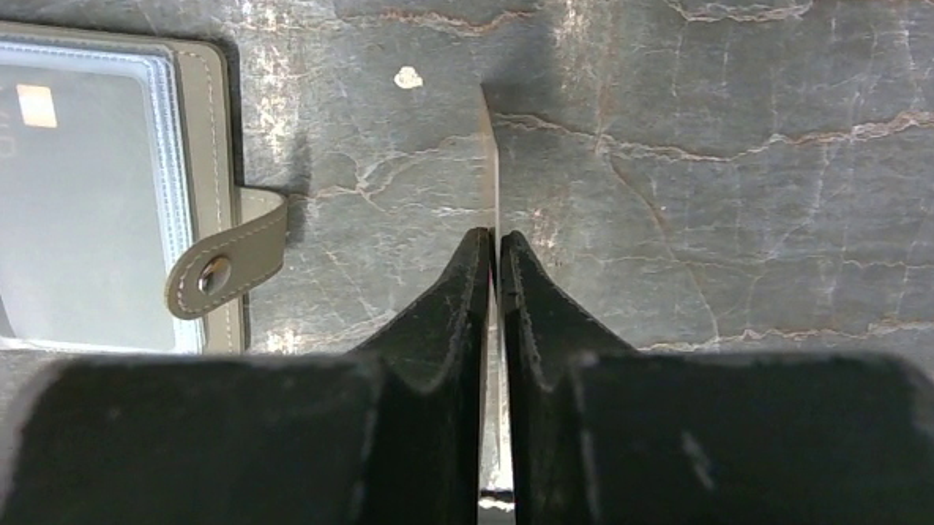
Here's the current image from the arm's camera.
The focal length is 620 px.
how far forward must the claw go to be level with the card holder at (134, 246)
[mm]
16 millimeters.
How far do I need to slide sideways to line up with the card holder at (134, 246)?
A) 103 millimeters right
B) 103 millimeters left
B
